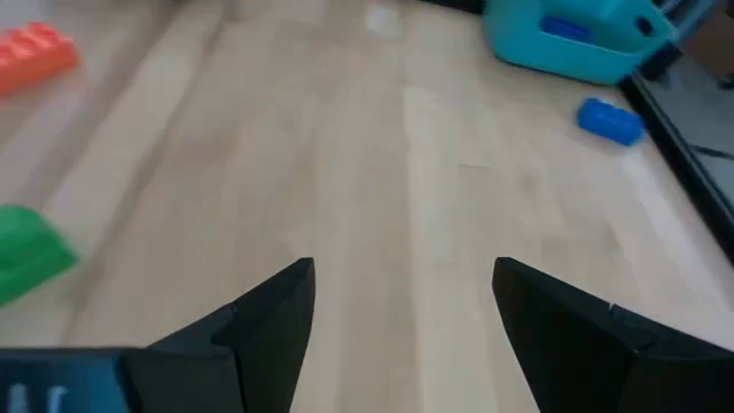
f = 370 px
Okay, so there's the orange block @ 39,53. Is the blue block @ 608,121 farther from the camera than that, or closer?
farther
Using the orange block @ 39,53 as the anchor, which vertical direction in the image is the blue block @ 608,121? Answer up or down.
down
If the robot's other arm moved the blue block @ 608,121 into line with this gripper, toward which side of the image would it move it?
left
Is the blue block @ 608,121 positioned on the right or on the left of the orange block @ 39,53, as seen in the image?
right
